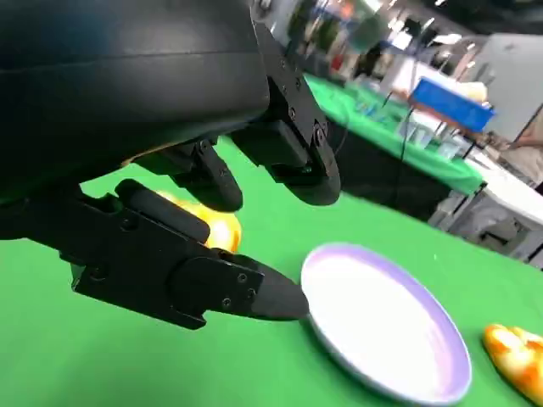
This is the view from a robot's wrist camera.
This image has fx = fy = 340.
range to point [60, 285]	26cm
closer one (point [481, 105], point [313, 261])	point [313, 261]
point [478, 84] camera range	102cm
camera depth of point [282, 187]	56cm
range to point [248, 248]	39cm
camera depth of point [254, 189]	51cm
